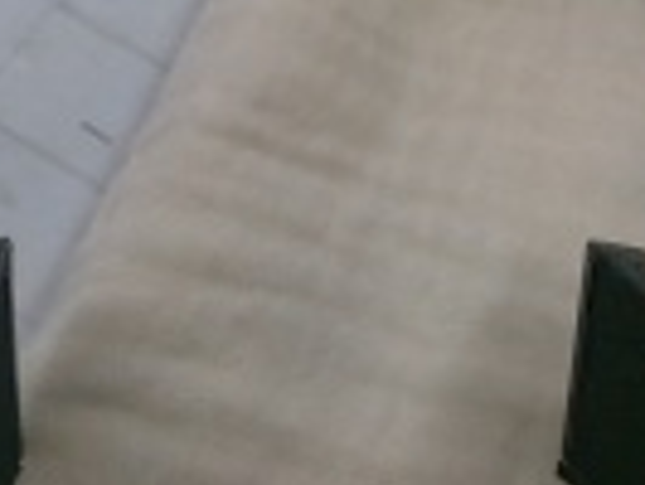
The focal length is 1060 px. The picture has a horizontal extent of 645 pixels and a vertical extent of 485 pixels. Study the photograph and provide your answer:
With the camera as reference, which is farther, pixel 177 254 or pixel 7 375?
pixel 177 254

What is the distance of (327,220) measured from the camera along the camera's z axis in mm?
119

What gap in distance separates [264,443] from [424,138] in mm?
44

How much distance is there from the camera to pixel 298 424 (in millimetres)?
106

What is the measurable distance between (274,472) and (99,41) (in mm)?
69

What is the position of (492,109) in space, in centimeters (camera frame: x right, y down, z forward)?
(2.0, -1.6, 13.2)

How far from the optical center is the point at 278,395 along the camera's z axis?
107 mm

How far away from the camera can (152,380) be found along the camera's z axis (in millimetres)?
103

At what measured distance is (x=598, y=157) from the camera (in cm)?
12.9

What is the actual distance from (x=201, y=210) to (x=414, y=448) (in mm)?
33

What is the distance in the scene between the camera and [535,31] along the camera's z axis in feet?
0.455

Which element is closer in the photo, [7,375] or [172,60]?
[7,375]

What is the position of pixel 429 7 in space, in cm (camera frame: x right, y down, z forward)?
(1.3, -3.0, 13.7)

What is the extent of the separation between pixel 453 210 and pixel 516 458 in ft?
0.099

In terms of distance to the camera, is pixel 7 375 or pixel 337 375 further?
pixel 337 375

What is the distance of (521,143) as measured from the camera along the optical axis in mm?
130

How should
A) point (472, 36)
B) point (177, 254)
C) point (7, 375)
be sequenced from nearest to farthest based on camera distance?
point (7, 375) → point (177, 254) → point (472, 36)

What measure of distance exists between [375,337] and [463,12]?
1.89 inches

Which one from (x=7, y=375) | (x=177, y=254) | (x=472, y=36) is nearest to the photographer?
(x=7, y=375)

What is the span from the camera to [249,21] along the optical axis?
0.414ft

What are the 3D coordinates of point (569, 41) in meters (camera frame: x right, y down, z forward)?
(0.031, -0.025, 0.138)

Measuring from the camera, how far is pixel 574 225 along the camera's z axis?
12.4 centimetres

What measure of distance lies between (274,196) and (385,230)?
0.013m
